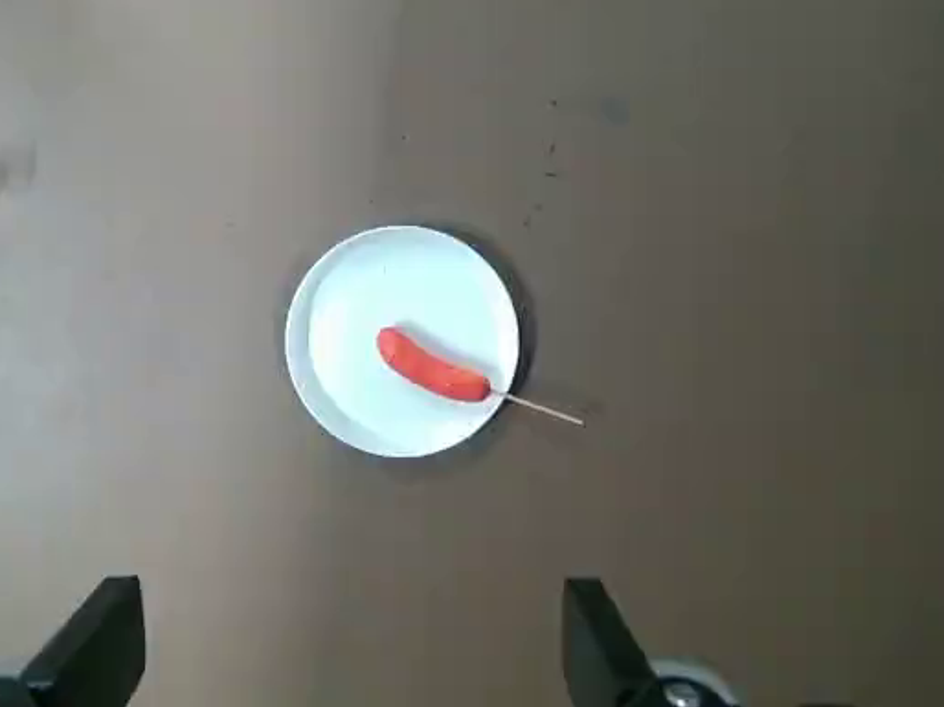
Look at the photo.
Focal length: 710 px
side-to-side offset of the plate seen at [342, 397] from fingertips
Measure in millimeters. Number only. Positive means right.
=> -38
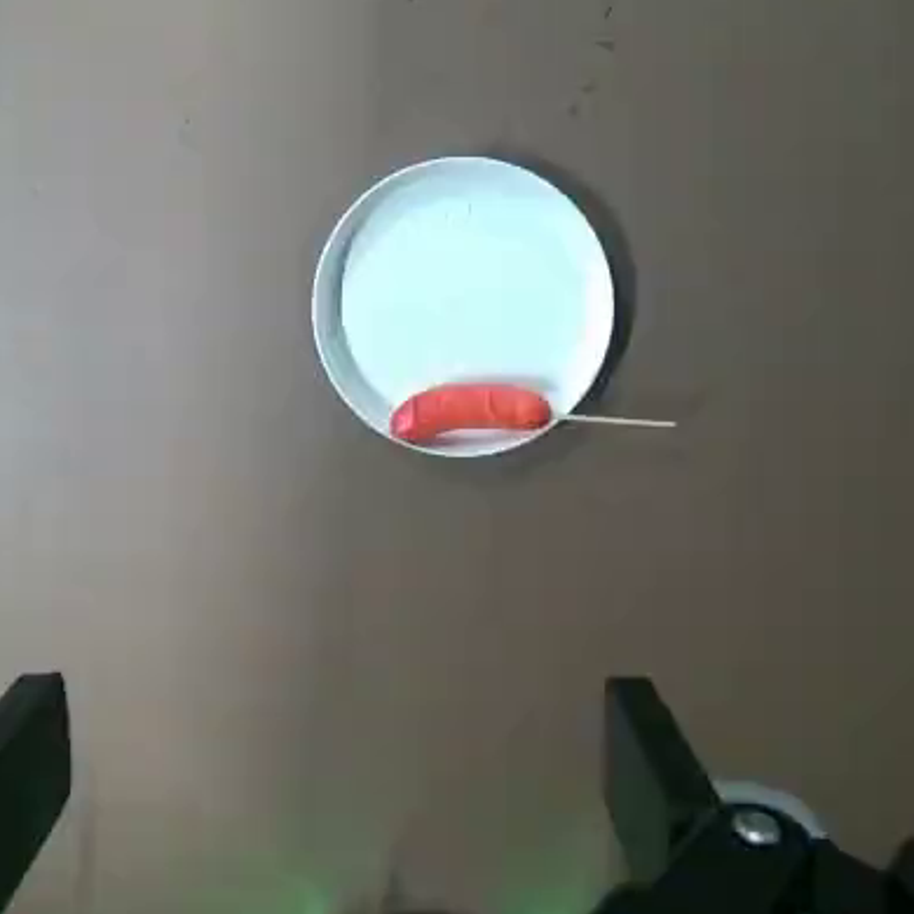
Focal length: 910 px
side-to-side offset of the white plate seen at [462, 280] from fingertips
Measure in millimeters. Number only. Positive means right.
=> 51
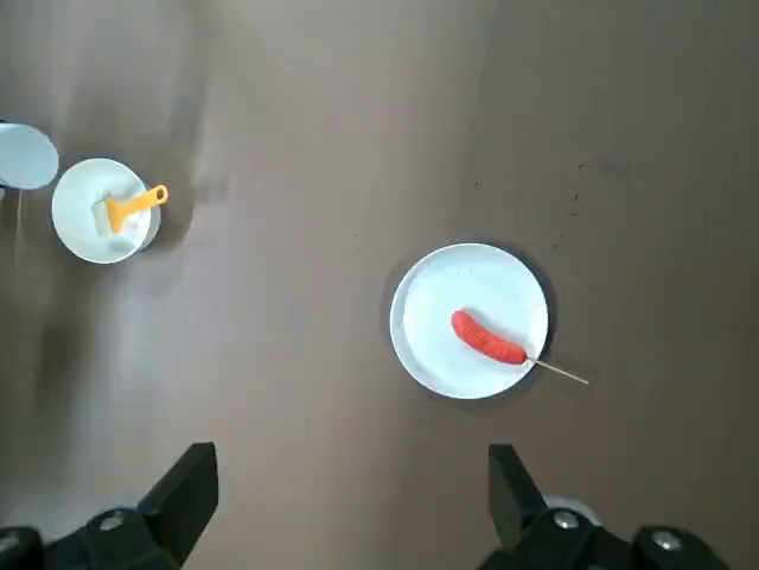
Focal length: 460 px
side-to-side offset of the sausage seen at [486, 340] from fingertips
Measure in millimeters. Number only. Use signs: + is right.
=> 128
